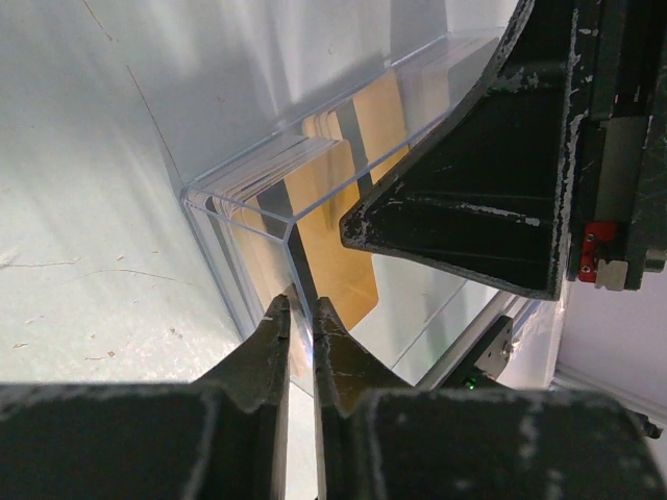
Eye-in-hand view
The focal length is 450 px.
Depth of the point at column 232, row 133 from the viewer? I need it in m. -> 0.174 m
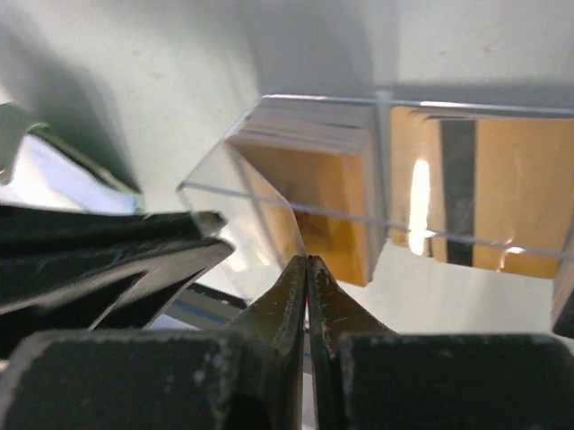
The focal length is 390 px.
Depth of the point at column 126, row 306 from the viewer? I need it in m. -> 0.168 m
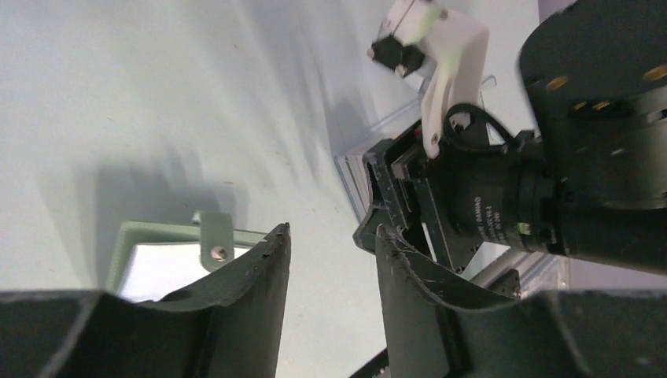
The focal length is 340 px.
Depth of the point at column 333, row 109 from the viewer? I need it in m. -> 0.324 m
